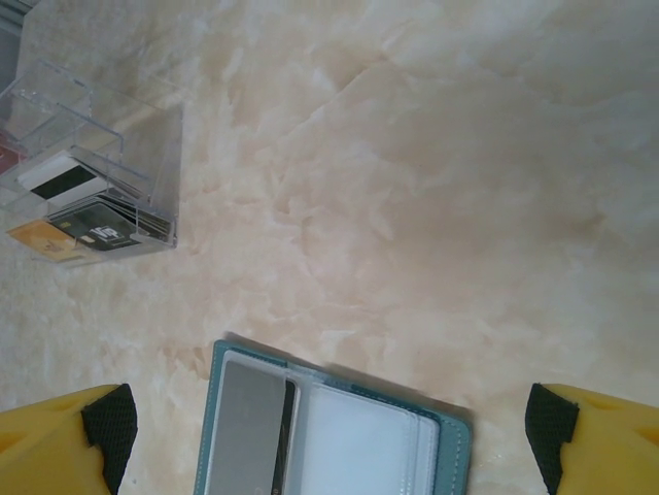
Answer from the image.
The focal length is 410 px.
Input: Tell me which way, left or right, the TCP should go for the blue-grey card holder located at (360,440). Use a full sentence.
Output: Horizontally, the blue-grey card holder located at (360,440) is offset from the gripper to the right.
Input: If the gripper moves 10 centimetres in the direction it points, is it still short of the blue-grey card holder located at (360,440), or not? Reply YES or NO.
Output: NO
